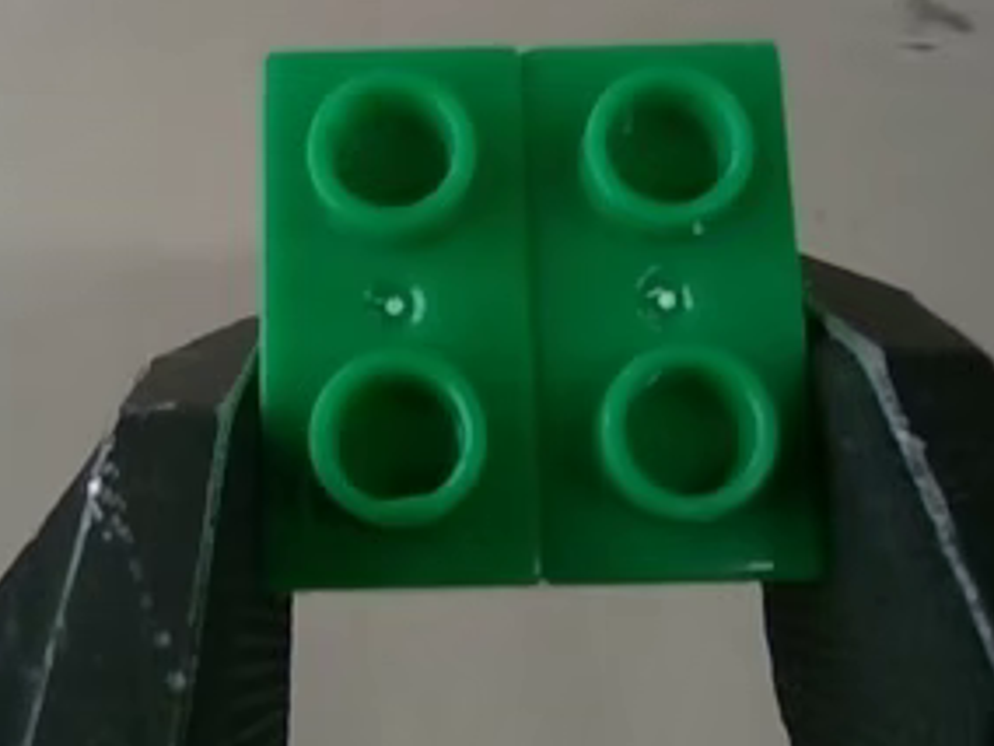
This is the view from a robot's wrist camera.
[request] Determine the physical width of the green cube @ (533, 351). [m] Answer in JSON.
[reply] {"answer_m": 0.032}
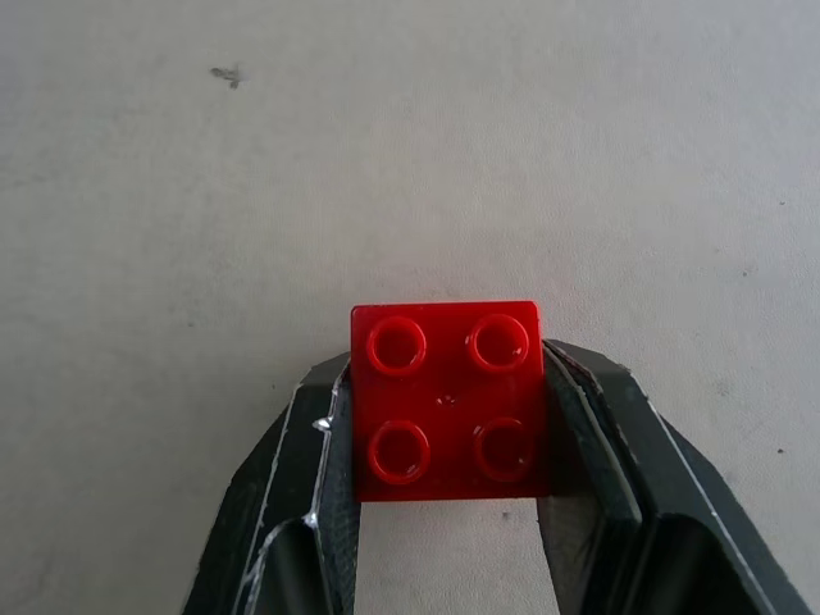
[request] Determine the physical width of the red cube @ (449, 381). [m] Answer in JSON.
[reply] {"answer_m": 0.030}
